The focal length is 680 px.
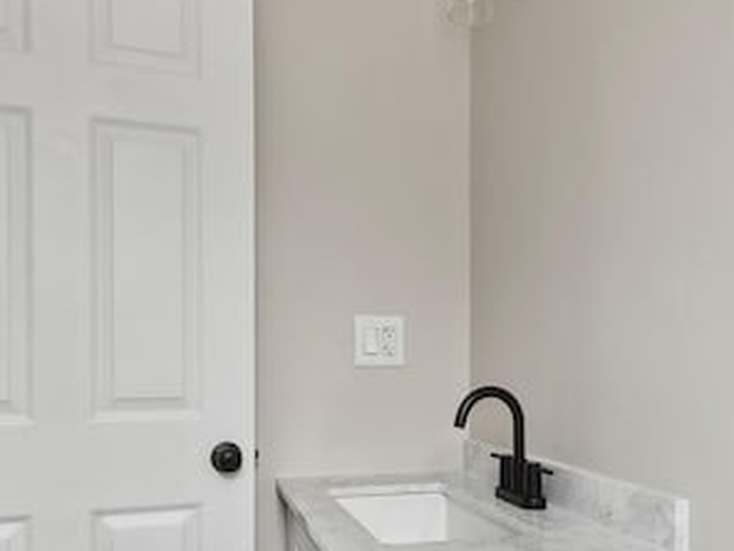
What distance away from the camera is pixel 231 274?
144cm

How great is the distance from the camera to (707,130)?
40.5 inches

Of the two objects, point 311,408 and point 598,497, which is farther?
point 311,408

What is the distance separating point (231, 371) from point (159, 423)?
179mm

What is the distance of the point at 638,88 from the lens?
1.18 m

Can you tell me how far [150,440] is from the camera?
1356 mm

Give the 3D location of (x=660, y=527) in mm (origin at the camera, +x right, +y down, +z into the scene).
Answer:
(458, 396, 1046)

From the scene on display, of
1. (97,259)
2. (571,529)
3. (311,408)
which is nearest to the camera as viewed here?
(571,529)

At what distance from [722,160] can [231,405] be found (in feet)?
3.28

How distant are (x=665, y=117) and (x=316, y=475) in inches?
42.0

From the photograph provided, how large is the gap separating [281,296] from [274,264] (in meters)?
0.08

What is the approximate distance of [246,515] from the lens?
4.63 ft

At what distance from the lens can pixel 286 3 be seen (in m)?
1.70

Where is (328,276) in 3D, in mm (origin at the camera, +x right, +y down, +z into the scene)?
(-96, 9, 1667)

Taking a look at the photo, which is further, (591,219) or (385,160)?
(385,160)

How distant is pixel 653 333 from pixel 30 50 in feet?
4.12

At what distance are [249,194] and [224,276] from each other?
0.18m

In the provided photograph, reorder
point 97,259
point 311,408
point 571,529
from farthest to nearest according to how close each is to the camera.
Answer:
point 311,408, point 97,259, point 571,529

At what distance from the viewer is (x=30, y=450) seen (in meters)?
1.28

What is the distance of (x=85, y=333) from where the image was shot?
1334 millimetres

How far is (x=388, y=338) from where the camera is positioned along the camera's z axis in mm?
1697

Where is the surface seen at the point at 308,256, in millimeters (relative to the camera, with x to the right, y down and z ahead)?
(-143, -39, 1654)
